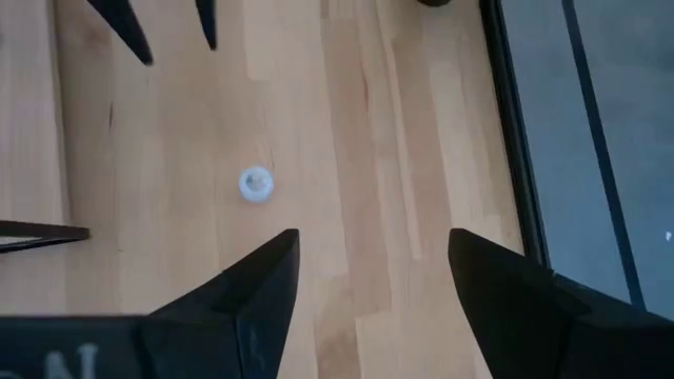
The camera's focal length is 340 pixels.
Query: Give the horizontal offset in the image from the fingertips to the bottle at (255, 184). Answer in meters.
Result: left: 0.105 metres
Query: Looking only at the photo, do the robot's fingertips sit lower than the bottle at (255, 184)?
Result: yes
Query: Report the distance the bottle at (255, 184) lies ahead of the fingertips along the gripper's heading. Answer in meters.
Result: 0.260 metres
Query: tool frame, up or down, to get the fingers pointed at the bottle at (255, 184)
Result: down
